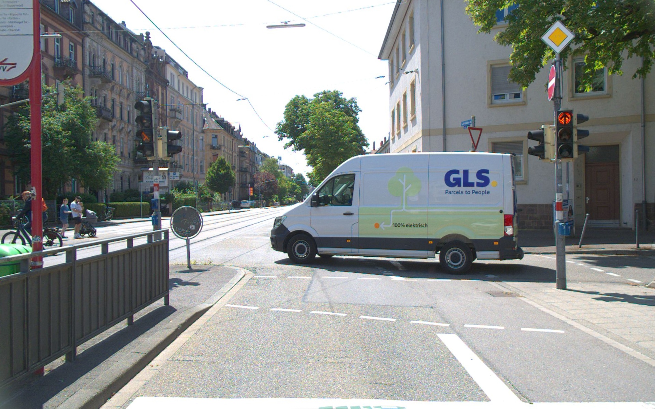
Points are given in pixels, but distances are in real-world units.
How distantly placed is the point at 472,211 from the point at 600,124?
463 inches

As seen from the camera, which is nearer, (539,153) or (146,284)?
(146,284)

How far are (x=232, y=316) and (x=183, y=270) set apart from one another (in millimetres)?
4379

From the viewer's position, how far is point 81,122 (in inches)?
1426

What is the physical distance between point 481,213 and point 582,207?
11.7 metres

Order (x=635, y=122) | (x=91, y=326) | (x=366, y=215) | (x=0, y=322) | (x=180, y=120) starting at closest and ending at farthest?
(x=0, y=322), (x=91, y=326), (x=366, y=215), (x=635, y=122), (x=180, y=120)

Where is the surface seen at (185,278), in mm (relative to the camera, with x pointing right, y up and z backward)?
(-2789, -1392, -10424)

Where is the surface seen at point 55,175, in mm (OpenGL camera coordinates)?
(-17347, 1558, -34493)

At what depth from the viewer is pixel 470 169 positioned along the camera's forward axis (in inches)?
468

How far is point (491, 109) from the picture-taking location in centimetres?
2237

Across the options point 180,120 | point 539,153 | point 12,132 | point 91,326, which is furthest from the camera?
point 180,120

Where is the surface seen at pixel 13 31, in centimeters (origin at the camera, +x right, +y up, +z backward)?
(-255, 129, -439)

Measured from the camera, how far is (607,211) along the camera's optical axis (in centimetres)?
2134

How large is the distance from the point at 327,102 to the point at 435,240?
4231 cm

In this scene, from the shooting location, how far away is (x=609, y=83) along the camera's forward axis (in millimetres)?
20547

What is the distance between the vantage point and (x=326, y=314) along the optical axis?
760 cm

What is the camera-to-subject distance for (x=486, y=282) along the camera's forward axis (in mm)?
10624

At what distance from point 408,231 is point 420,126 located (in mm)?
12239

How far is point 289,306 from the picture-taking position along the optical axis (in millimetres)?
8096

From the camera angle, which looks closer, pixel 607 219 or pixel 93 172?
pixel 607 219

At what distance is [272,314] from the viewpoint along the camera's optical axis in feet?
25.1

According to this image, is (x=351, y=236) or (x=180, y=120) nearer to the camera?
(x=351, y=236)

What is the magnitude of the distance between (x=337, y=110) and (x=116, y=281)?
57.2 m
